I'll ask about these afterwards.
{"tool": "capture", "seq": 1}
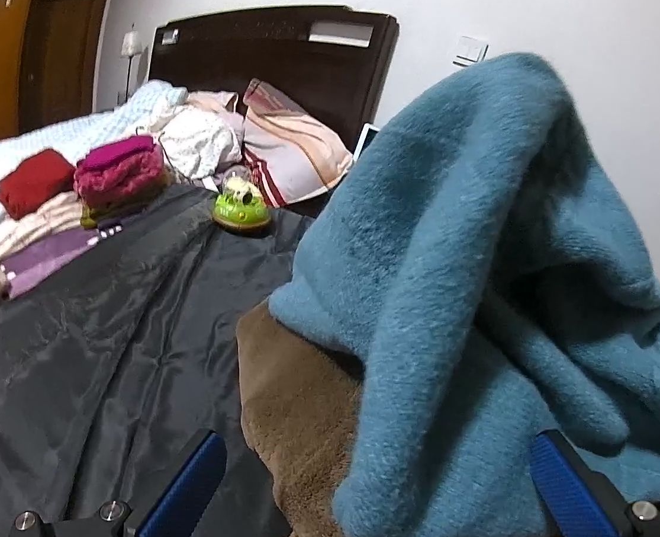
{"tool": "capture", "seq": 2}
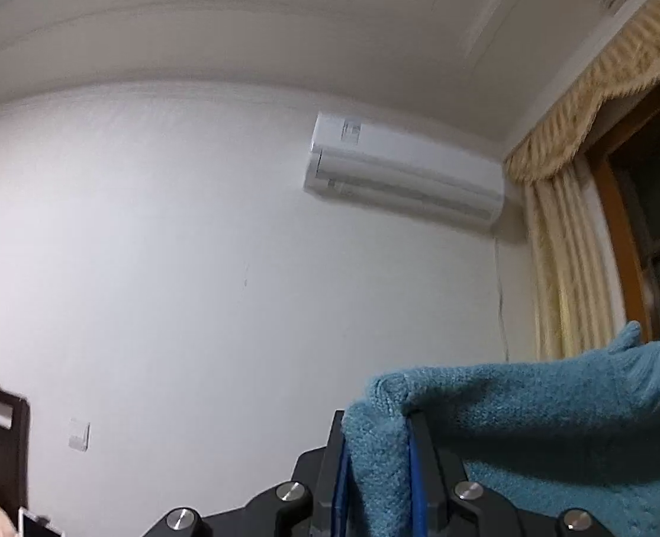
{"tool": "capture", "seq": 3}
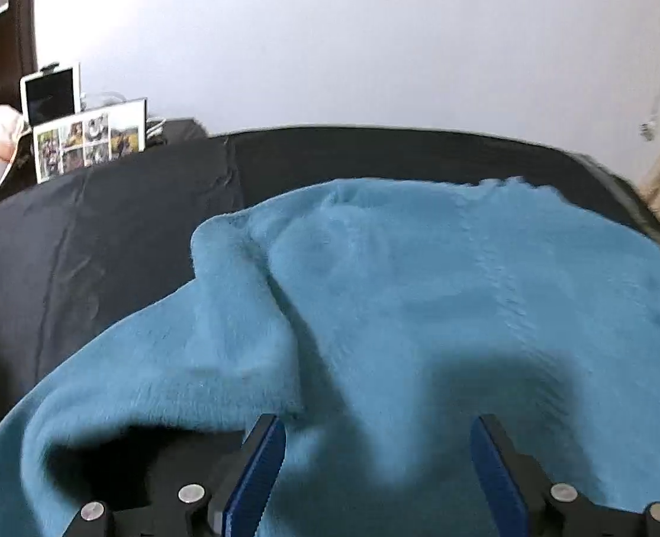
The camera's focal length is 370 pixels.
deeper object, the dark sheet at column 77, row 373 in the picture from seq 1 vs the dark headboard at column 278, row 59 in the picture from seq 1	dark headboard
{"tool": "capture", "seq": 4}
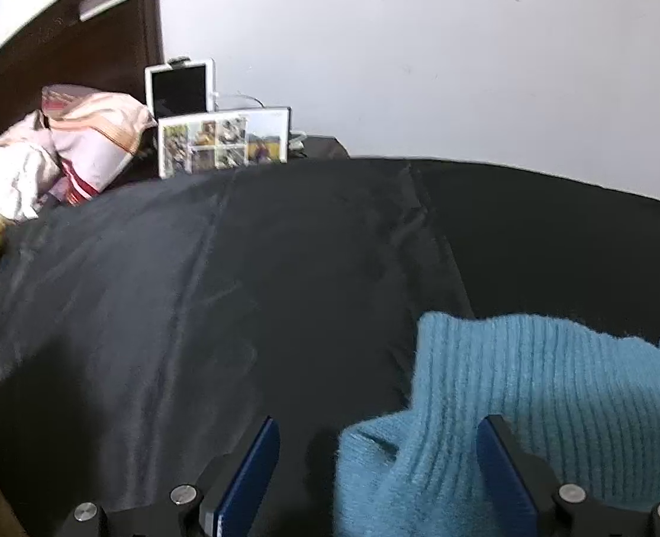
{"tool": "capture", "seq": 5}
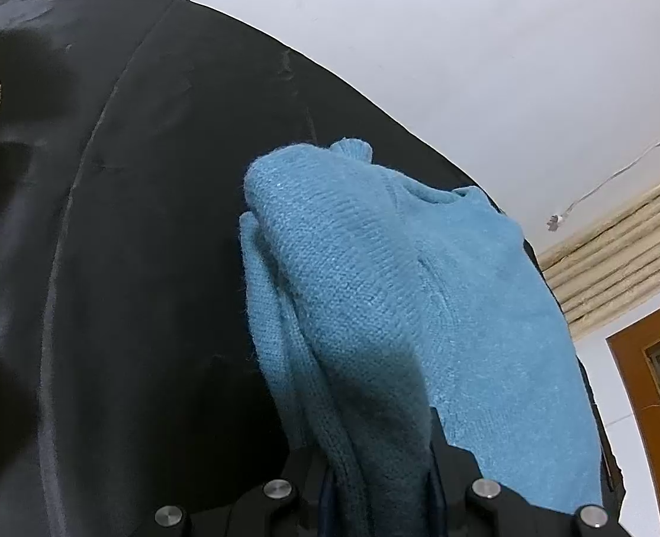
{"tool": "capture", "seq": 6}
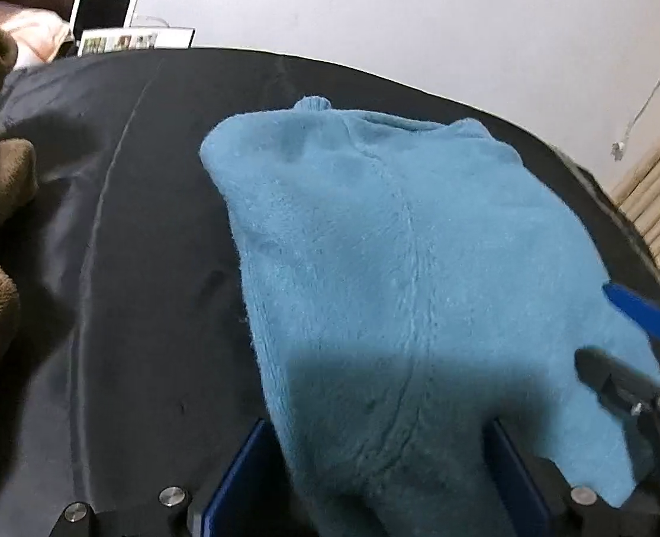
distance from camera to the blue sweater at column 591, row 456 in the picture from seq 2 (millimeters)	104
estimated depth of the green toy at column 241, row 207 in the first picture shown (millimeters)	426
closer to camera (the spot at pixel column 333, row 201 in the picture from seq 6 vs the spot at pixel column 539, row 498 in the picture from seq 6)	spot at pixel column 539, row 498 in the picture from seq 6
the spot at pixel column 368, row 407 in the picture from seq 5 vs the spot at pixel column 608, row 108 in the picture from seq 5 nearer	spot at pixel column 368, row 407 in the picture from seq 5
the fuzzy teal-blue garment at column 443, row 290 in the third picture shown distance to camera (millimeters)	193
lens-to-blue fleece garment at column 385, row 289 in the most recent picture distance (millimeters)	120
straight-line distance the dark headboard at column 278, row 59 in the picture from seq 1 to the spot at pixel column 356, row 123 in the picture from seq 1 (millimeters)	466
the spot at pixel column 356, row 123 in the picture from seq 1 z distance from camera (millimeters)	1096
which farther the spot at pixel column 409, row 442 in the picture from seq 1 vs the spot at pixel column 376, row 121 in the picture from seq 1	spot at pixel column 376, row 121 in the picture from seq 1
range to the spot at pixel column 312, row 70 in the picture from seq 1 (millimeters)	1141
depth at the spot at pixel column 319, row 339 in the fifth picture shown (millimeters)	87
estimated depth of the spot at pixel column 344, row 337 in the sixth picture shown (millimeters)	107
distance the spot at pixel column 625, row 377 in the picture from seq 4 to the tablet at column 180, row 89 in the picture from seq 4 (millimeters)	879
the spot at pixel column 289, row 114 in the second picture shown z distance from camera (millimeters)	1705
